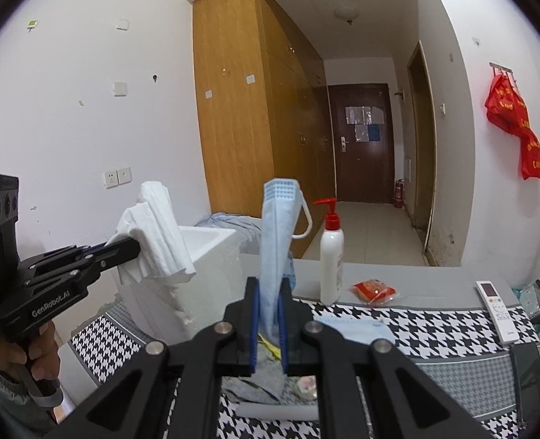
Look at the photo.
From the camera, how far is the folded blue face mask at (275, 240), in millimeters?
Looks like 114 millimeters.
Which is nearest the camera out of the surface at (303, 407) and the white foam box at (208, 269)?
The closer one is the surface at (303, 407).
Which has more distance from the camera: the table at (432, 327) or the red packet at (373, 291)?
The red packet is more distant.
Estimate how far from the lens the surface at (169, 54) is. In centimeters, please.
Its depth is about 117.7 centimeters.
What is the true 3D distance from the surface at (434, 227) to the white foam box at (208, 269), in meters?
I'd say 2.033 meters.
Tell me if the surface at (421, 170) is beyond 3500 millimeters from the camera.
No
